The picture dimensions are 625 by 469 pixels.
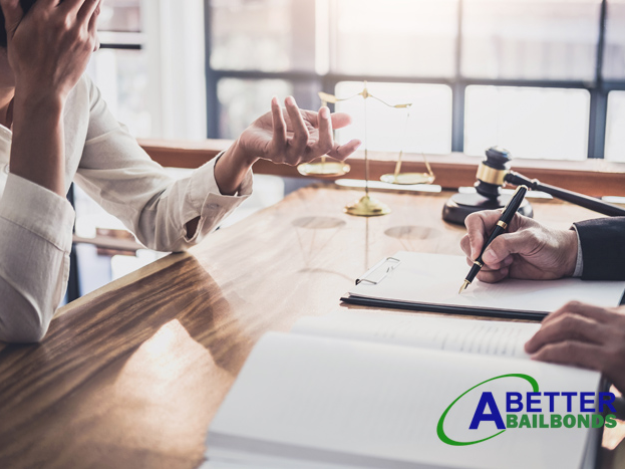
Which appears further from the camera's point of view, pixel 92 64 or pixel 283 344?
pixel 92 64

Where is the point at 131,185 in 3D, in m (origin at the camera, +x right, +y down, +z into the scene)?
(-0.35, -0.09, 1.37)

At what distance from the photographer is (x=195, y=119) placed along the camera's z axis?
5223 millimetres

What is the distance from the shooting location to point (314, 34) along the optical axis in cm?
491

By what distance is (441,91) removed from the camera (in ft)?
15.7

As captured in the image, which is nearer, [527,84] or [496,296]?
[496,296]

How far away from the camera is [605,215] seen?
4.64ft

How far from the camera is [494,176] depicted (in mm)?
1403

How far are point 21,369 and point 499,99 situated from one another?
4.35 meters

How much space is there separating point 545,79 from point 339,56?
4.58 feet

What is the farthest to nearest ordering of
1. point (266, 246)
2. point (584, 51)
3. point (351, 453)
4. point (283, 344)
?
point (584, 51) → point (266, 246) → point (283, 344) → point (351, 453)

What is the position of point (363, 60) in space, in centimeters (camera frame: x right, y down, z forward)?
(35, -120, 488)

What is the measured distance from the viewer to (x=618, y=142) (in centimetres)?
450

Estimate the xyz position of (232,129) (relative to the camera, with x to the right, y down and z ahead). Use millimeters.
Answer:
(-600, -787, 5301)

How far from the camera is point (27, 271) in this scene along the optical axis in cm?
90

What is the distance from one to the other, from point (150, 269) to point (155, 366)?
1.19 feet

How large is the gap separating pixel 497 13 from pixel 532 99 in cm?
60

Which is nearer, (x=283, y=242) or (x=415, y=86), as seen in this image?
(x=283, y=242)

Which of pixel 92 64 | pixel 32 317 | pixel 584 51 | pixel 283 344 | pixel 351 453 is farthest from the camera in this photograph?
pixel 92 64

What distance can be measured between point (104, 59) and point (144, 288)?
4718 millimetres

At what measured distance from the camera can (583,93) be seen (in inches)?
177

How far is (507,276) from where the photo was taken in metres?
1.04

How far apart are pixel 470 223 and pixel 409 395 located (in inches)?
18.5
